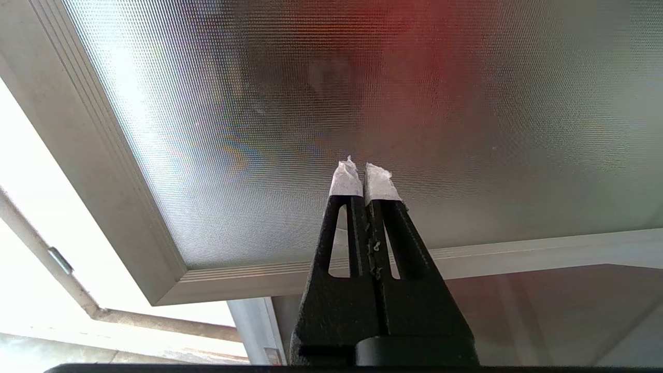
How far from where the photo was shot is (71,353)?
3.741 feet

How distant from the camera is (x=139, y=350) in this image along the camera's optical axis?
3.679 feet

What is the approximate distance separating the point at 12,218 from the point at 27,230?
0.05 metres

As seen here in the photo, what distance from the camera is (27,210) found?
2.603 feet

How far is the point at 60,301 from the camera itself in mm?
1010

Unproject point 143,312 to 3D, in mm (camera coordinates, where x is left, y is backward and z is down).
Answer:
(590, -1026, 390)

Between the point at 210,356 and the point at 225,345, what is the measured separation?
98 mm

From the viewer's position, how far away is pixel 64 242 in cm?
85.7

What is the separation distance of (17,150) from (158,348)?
743mm

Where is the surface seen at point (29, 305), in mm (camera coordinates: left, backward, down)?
(972, -1056, 381)

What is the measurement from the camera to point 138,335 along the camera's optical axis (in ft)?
3.50

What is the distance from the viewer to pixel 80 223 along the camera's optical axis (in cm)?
79.5

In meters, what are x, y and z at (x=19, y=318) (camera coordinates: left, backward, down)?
(1.075, -1.133, 0.455)

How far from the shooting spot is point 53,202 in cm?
76.1

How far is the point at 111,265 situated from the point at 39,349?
2.019 ft

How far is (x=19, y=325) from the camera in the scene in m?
1.15

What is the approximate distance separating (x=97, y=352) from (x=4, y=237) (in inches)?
21.65

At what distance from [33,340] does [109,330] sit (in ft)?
1.15
